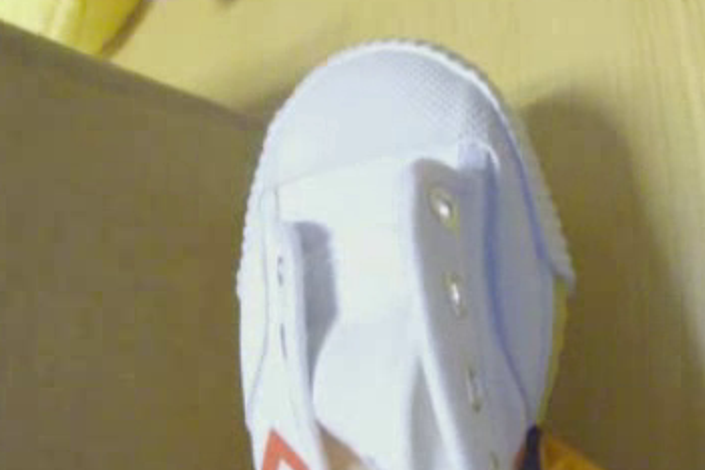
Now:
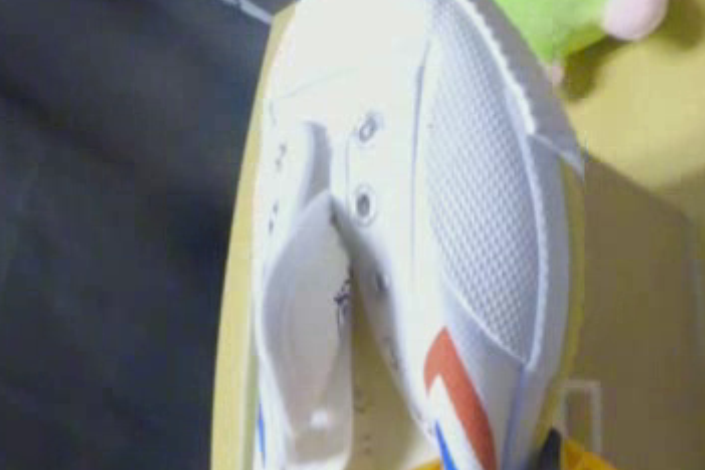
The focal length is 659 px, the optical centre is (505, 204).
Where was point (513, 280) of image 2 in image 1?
moved
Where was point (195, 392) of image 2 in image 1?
out of view
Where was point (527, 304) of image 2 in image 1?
moved
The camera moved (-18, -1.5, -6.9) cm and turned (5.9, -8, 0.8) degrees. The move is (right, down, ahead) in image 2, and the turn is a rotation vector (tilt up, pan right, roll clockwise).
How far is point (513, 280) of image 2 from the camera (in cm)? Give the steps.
Same point in image 1: it moved, so can't triangulate
Depth ≈ 12.2 cm
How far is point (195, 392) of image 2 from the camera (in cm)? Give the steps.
Same point in image 1: out of view, so can't triangulate
Depth ≈ 76.6 cm
